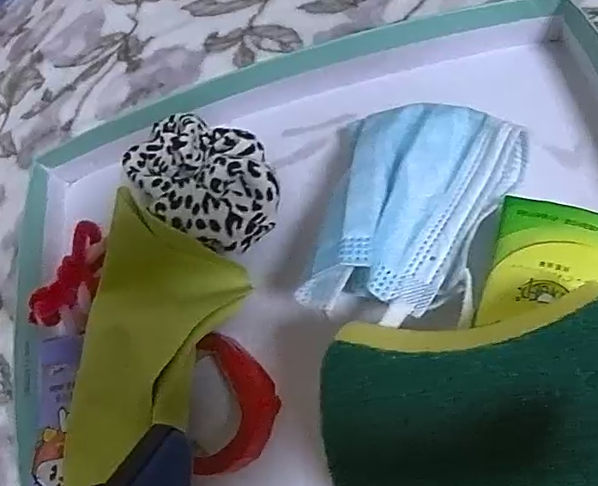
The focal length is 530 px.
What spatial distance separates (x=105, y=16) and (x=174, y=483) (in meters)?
0.348

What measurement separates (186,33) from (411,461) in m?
0.284

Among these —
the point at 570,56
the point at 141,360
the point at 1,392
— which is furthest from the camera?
the point at 1,392

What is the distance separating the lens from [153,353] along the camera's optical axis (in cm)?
18.9

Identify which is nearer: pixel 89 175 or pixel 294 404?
pixel 294 404

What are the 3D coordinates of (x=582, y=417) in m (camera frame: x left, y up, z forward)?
(-0.074, -0.047, 0.119)

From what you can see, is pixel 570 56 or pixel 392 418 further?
pixel 570 56

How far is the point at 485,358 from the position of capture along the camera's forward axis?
132mm

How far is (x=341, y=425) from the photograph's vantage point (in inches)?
5.78

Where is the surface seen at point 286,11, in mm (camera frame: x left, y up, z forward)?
(12, 137, 293)

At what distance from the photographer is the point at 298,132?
0.819ft

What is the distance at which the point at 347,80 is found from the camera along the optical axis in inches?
9.79

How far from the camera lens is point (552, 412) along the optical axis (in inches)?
4.83

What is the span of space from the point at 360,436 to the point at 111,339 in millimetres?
109

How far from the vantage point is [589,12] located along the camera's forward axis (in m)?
0.229

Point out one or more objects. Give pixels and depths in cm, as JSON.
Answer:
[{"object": "dark green scouring sponge", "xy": [487, 435], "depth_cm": 12.9}]

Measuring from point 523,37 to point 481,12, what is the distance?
28 millimetres

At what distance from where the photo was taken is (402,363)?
14.1 centimetres
